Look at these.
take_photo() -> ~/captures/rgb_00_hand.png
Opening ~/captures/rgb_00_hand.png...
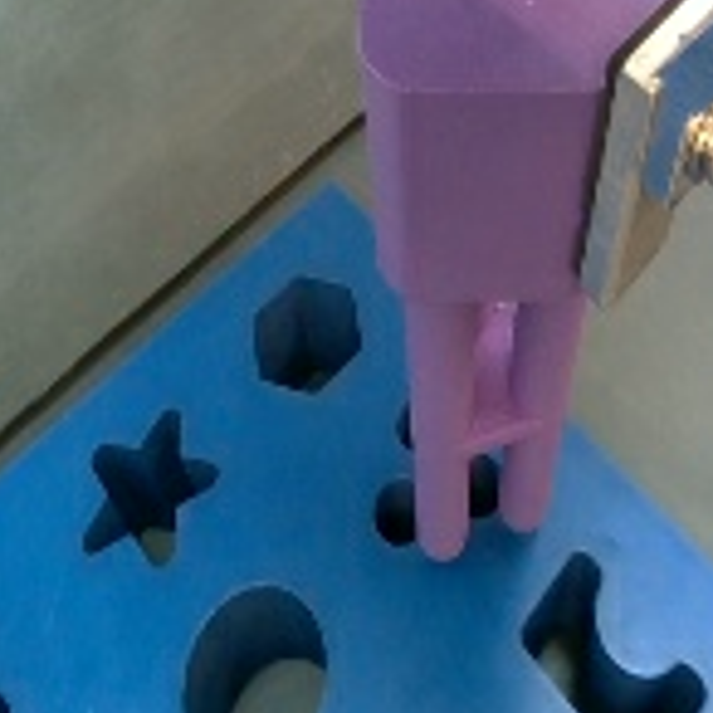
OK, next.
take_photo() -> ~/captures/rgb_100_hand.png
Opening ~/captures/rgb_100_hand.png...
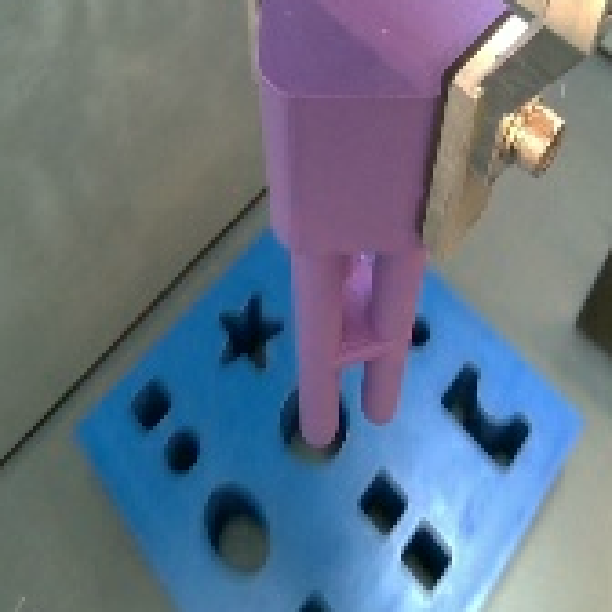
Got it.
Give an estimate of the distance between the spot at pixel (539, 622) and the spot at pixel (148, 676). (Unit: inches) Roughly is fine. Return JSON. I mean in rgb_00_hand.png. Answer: {"value_in": 5}
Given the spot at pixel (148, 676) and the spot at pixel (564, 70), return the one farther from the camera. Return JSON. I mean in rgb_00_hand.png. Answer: {"value": "spot at pixel (148, 676)"}
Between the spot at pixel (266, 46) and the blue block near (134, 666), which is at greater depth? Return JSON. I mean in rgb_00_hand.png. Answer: {"value": "spot at pixel (266, 46)"}
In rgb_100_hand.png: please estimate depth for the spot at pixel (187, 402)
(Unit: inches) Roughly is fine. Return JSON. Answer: {"value_in": 15}
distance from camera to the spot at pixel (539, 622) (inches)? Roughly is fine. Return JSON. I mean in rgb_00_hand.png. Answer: {"value_in": 10}
